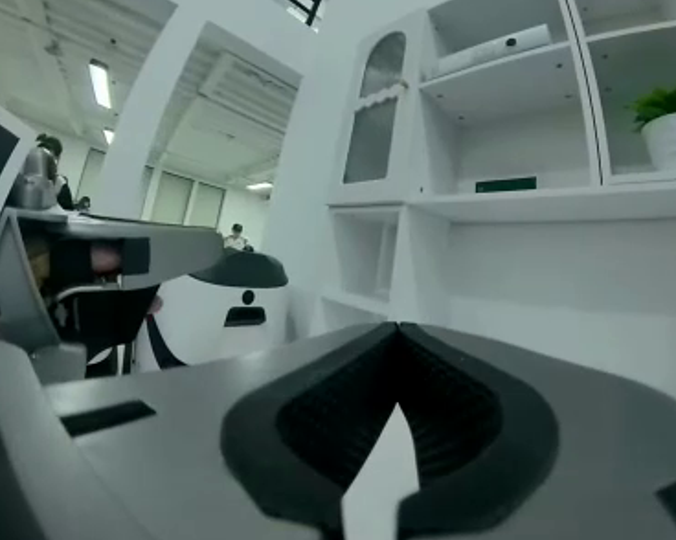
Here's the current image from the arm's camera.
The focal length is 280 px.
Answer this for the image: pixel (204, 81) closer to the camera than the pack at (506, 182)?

no

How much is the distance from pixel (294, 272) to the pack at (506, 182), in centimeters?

105.7 cm

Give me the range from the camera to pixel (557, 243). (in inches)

20.9 in

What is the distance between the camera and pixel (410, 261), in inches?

24.9 in

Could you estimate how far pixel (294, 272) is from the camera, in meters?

1.406 m

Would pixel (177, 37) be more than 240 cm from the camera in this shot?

no

